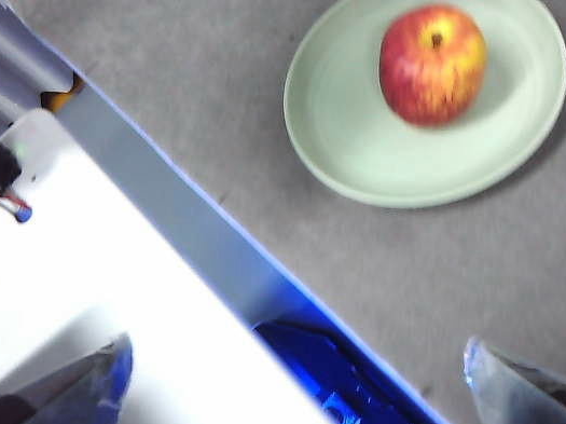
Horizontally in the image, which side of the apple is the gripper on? left
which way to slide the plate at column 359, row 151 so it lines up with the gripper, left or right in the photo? left
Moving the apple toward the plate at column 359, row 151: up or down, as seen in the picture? down
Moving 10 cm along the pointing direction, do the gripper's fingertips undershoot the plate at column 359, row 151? yes
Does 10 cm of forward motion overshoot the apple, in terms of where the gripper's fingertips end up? no
